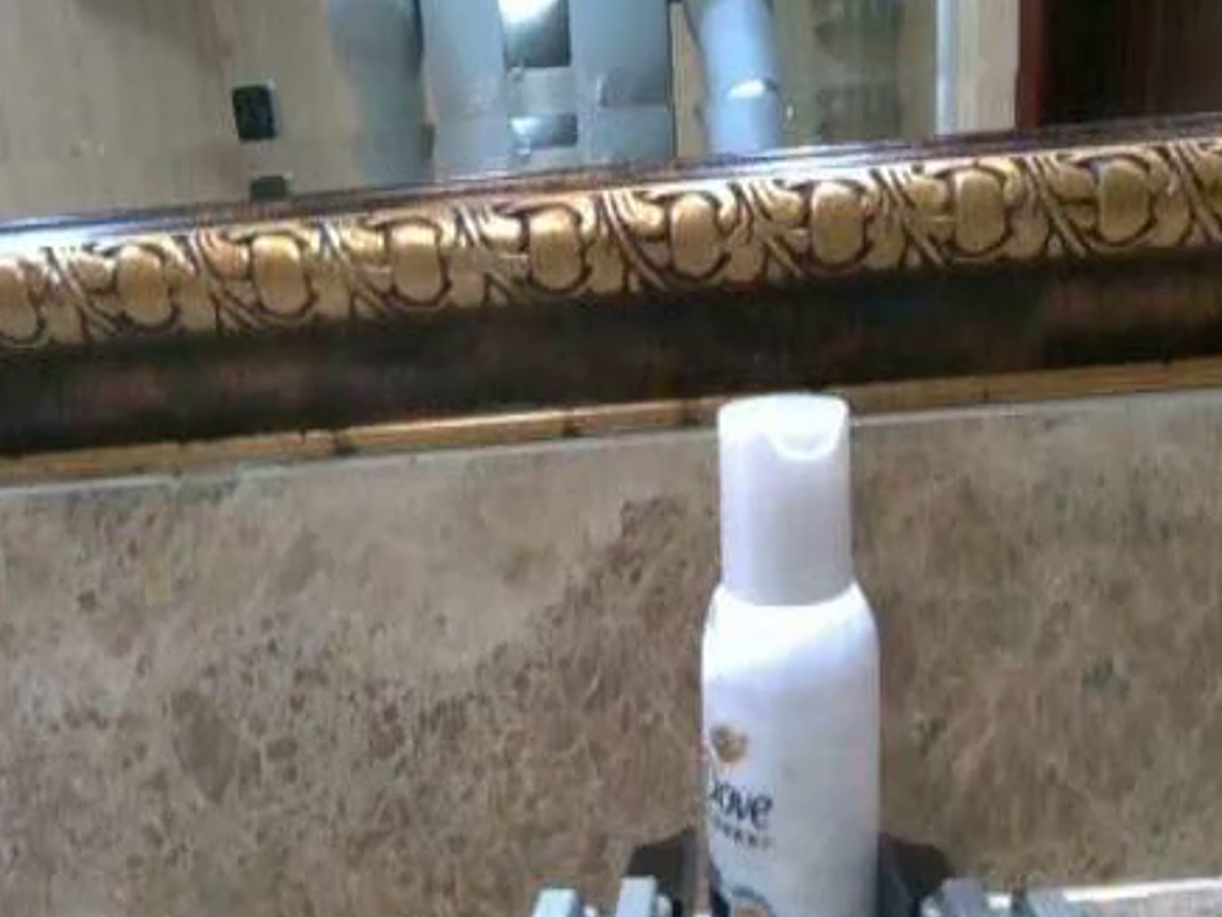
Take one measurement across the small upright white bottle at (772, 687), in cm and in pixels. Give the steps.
Actual span ≈ 3.7 cm
Edge pixels: (702, 687), (878, 687)
Span in pixels = 878 - 702 = 176 px
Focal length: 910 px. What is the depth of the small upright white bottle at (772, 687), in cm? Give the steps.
Distance = focal length · actual span / span in pixels = 910 · 3.7 / 176 = 19.1 cm
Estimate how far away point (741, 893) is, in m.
0.194
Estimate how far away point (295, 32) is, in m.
2.293
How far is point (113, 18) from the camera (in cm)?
205.1
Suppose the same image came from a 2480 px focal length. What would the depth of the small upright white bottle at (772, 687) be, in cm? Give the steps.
Distance = focal length · actual span / span in pixels = 2480 · 3.7 / 176 = 52.1 cm
